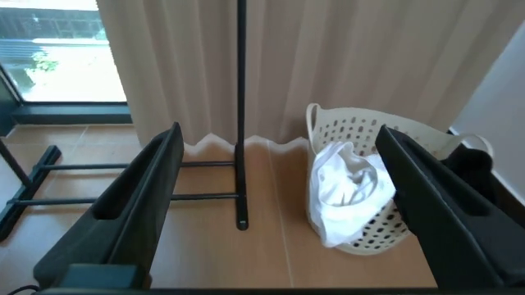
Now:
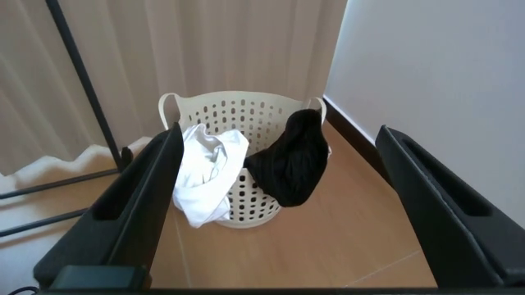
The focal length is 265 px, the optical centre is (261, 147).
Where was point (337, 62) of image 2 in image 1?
[478, 98]
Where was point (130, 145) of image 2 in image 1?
[244, 143]
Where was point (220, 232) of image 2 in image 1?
[325, 251]
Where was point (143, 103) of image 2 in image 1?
[268, 107]
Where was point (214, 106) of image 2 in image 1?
[344, 121]
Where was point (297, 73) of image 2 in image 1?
[426, 103]
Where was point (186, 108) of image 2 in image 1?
[321, 119]
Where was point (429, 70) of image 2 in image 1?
out of view
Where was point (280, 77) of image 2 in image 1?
[407, 104]
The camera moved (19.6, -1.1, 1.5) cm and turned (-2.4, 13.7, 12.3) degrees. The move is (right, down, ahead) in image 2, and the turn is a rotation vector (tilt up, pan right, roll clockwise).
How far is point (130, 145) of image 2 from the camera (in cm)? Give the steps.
Same point in image 1: (244, 143)
Lens distortion: small
With the camera's turn undone = (244, 143) rotated by (2.4, -13.7, -12.3) degrees = (177, 142)
Parallax in x = 177 - 130 = 47 px
Pixels from centre = 177 - 261 = -84 px
Depth = (focal length × move right - pixels from centre × move ahead) / parallax = (265 × 19.6 - (-84) × 1.5) / 47 = (5194 - (-126)) / 47 = 5320 / 47 = 113.2 cm
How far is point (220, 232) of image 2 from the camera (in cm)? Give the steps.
Same point in image 1: (325, 251)
Lens distortion: small
With the camera's turn undone = (325, 251) rotated by (2.4, -13.7, -12.3) degrees = (279, 226)
Parallax in x = 279 - 220 = 59 px
Pixels from centre = 279 - 261 = 18 px
Depth = (focal length × move right - pixels from centre × move ahead) / parallax = (265 × 19.6 - 18 × 1.5) / 59 = (5194 - 27) / 59 = 5167 / 59 = 87.6 cm
